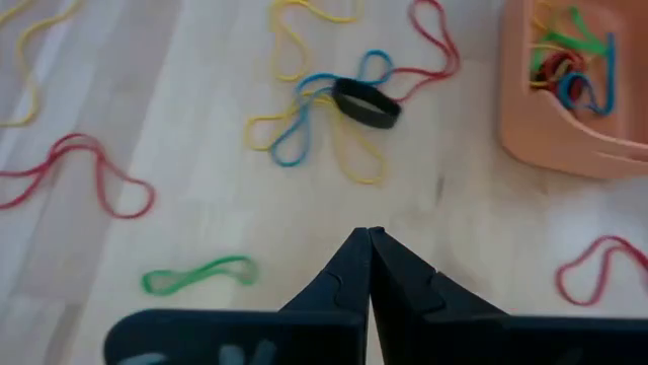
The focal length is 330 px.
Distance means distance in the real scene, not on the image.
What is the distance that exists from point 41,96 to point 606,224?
1.517ft

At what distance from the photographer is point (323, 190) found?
0.252 m

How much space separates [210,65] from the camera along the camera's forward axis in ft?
0.887

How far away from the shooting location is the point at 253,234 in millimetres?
238

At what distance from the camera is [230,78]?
0.269m

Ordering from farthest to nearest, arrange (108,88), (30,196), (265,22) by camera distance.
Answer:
(265,22)
(108,88)
(30,196)

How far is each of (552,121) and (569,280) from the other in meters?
0.130

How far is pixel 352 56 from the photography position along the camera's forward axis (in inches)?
11.24

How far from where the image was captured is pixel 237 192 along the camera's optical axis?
24.5 cm

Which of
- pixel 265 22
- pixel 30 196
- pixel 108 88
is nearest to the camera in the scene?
pixel 30 196

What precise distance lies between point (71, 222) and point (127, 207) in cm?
3.8

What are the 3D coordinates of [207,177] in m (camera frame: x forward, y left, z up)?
(0.246, 0.090, 0.006)

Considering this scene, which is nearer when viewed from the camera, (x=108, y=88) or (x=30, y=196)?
(x=30, y=196)

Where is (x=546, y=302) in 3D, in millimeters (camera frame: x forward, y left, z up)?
(245, -166, -88)

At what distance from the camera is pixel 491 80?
0.959 feet

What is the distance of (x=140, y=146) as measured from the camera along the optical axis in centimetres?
24.7

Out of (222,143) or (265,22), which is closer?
(222,143)

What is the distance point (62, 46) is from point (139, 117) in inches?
3.58

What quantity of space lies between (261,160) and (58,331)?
17.3 centimetres

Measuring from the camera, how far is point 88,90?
10.03 inches

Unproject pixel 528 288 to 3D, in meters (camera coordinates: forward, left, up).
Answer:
(0.247, -0.153, -0.078)

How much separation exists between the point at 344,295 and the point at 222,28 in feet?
0.931

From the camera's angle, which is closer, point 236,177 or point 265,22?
point 236,177
